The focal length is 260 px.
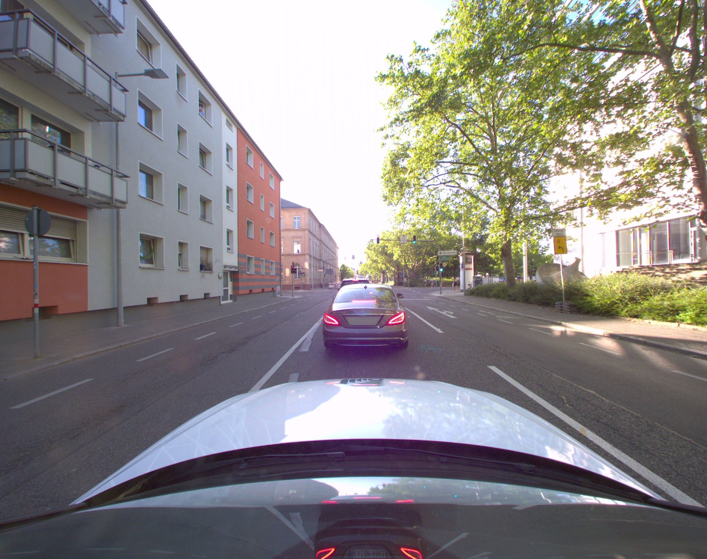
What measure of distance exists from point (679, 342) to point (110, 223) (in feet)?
53.4

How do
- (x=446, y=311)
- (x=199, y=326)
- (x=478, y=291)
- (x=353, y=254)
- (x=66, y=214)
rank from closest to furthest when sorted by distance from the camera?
(x=66, y=214) < (x=199, y=326) < (x=446, y=311) < (x=478, y=291) < (x=353, y=254)

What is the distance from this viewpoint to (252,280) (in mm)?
20517

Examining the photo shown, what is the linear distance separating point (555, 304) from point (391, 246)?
4534 centimetres

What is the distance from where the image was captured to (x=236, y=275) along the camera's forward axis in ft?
60.2

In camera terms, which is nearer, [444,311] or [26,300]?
[26,300]

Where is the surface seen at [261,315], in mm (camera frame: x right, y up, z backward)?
(-4615, -1742, -12612)

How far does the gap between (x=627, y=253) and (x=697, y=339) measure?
22.6 metres

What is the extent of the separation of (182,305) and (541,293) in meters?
17.4

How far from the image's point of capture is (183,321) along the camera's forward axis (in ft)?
34.4

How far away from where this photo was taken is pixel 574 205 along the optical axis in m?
14.9

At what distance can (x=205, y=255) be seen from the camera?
1495 centimetres

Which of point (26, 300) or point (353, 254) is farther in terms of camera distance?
point (353, 254)

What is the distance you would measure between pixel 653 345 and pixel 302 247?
139ft

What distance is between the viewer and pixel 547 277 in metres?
13.7

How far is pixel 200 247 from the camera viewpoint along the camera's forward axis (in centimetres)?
1440

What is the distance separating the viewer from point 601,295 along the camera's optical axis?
9.61 metres

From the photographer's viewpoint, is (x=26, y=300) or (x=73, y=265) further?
(x=73, y=265)

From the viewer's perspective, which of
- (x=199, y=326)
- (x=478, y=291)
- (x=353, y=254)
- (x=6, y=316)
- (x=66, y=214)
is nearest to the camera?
(x=6, y=316)

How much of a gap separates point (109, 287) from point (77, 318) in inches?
49.2

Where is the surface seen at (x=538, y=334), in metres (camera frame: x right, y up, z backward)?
(4.93, -1.53, -7.25)

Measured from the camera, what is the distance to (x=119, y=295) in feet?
29.6

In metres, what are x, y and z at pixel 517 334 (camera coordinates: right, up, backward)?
(4.40, -1.53, -7.32)
